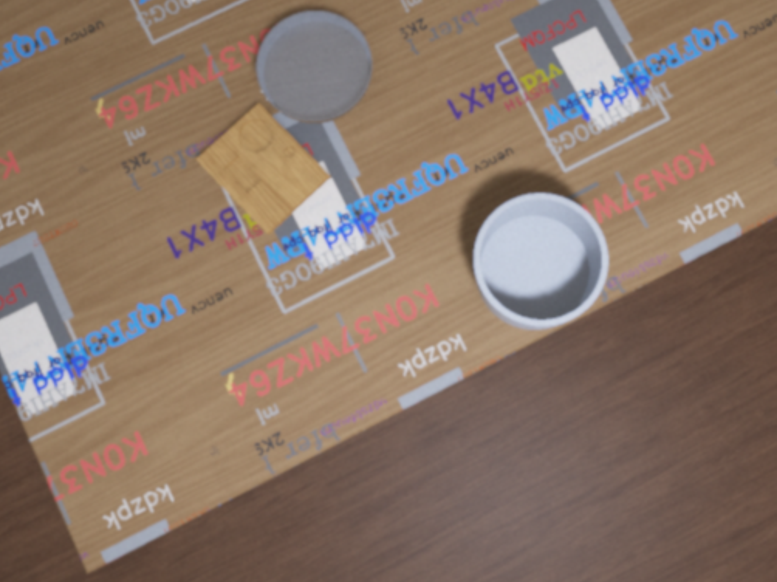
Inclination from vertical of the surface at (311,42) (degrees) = 90
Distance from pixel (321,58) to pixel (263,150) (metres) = 0.102
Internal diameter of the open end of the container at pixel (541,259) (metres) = 0.100
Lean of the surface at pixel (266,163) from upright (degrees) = 90
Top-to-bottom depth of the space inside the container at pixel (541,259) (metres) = 0.055
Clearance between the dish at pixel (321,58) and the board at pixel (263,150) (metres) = 0.007
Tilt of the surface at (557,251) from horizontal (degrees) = 0
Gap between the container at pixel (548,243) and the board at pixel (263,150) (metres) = 0.148
